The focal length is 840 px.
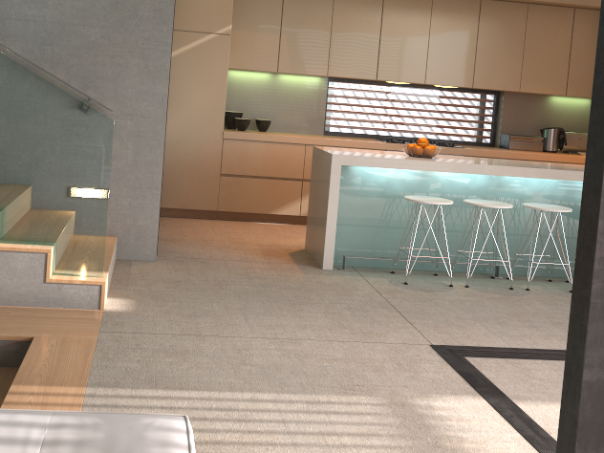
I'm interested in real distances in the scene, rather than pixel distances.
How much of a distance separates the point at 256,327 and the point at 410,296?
149cm

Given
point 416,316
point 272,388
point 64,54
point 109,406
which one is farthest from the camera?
point 64,54

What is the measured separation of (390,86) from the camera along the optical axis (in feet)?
30.7

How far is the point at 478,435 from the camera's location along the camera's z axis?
3.67 m

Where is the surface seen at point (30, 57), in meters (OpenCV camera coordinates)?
(-1.98, -1.22, 5.98)

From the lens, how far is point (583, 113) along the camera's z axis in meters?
9.62

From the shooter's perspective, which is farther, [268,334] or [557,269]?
[557,269]

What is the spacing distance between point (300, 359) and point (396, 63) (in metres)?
5.04

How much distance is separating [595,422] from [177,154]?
593 cm

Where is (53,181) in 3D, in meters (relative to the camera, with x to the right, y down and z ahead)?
(-1.45, -0.26, 4.88)

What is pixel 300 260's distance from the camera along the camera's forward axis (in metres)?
6.91

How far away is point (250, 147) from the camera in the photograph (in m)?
8.42

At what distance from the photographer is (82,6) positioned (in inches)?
236

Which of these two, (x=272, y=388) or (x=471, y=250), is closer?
(x=272, y=388)

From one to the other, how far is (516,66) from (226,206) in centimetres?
344

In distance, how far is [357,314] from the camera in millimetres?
5399

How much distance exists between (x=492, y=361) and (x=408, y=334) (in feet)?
1.71

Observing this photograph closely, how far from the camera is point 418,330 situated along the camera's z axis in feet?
17.0

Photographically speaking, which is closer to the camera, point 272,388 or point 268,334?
point 272,388

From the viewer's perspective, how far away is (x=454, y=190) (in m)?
6.88

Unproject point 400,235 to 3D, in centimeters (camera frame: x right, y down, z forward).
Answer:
(79, 7, 687)

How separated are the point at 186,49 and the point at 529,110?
3947mm

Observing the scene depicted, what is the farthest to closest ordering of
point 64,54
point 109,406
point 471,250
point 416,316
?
point 471,250 > point 64,54 > point 416,316 > point 109,406
